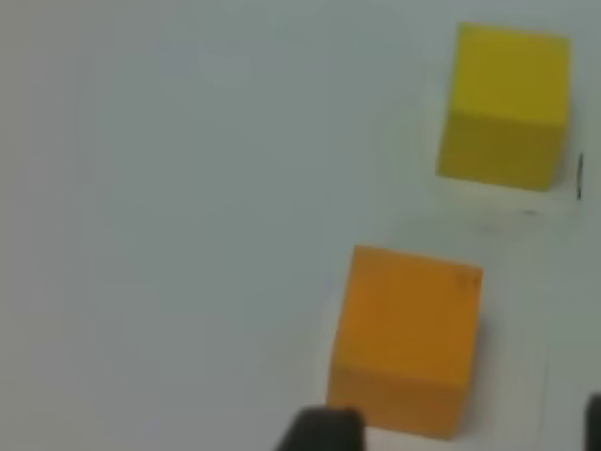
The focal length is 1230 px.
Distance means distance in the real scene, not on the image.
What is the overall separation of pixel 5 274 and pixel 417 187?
5.49 inches

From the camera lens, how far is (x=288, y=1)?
0.481 meters

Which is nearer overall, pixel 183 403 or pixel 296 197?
pixel 183 403

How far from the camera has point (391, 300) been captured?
36.0cm

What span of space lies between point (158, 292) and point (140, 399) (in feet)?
0.123

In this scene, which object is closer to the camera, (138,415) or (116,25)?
(138,415)

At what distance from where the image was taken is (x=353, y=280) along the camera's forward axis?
0.363 m

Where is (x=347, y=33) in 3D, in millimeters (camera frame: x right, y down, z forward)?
(18, -74, 473)

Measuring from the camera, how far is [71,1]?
475 mm

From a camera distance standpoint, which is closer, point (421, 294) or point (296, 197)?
point (421, 294)

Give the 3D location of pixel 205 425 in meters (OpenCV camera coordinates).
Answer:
(-0.028, 0.060, 0.378)

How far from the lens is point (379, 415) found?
1.225ft

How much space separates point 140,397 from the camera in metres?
0.382

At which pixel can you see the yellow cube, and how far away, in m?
[504,104], 0.404 m

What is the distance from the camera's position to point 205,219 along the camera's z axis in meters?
0.420

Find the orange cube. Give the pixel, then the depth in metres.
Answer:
(409, 340), 0.355 metres

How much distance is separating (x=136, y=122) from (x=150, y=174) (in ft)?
0.079

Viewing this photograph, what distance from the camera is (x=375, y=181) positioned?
0.433 m

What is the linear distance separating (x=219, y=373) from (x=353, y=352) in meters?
0.053
